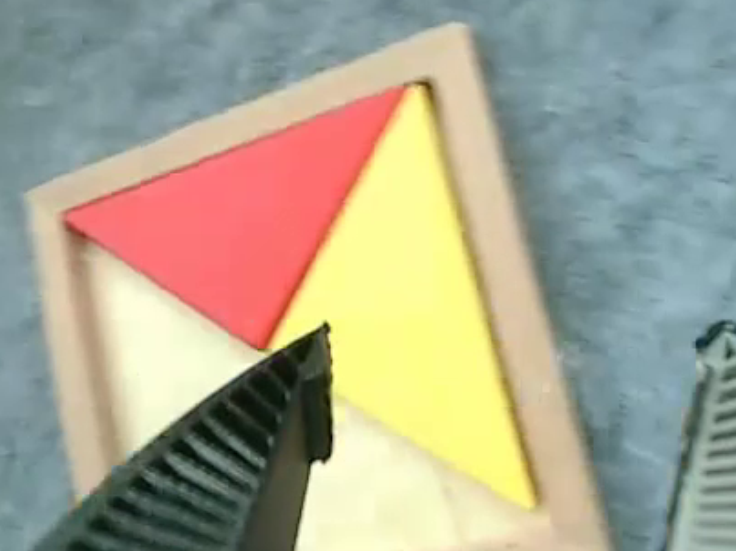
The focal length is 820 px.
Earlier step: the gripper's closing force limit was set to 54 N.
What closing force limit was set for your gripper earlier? 54 N
Find the depth of the red triangle at pixel (238, 223). Say it as you would aloud. Nineteen centimetres.
From this vantage point, how far off is the yellow triangle at pixel (420, 314)? Say it as you would aloud. Eighteen centimetres.
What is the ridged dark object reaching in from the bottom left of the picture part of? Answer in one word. Gripper
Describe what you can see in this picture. A wooden tray holding a red triangle and a yellow triangle sits on a blue-grey surface, with two ridged gripper fingers in the foreground.
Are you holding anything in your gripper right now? No, your gripper is open with nothing between its fingers.
